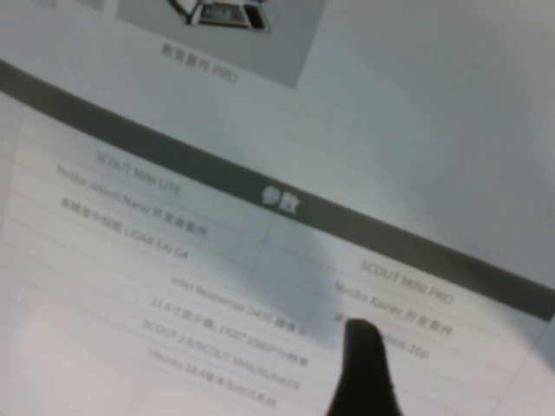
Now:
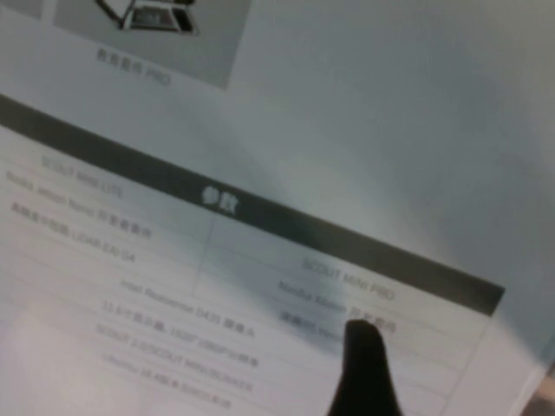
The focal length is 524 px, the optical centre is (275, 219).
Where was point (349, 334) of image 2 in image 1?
on the gripper
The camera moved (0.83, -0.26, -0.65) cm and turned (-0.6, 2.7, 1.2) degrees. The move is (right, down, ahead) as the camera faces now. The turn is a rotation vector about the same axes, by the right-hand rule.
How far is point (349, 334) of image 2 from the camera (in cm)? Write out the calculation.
Match in image 1: it moves with the camera, so can't triangulate
Depth by eye ≈ 10.8 cm
